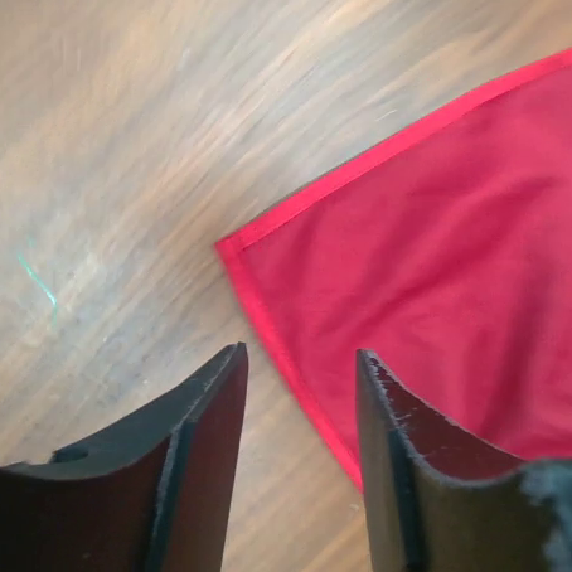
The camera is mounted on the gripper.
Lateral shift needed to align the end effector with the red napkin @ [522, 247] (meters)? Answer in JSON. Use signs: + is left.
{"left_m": -0.116}
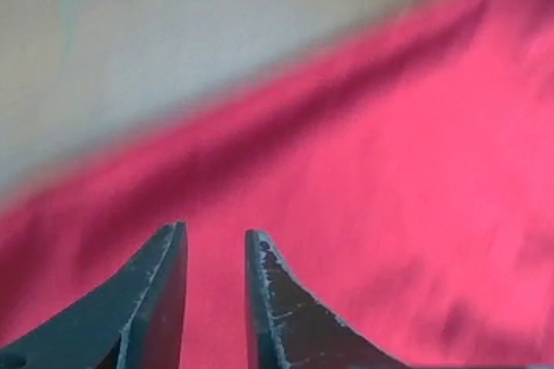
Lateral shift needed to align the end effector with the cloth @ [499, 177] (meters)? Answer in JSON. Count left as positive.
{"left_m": -0.145}
